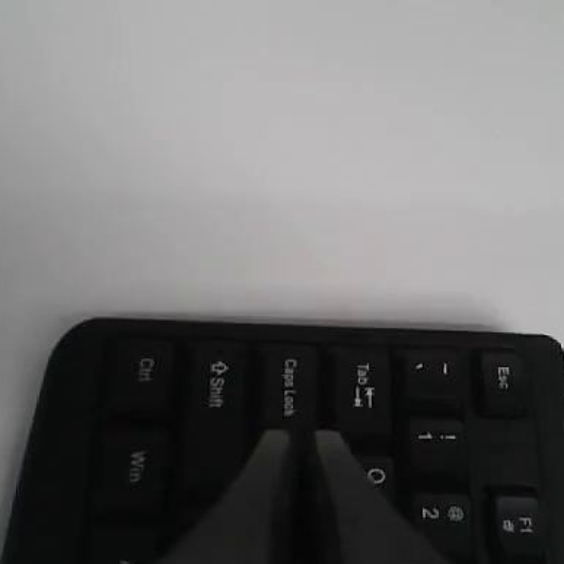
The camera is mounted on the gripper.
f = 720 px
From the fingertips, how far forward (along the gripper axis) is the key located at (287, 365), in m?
0.070 m
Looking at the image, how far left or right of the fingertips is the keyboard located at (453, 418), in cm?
4.1 cm right
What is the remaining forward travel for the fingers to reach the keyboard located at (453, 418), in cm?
6.4 cm
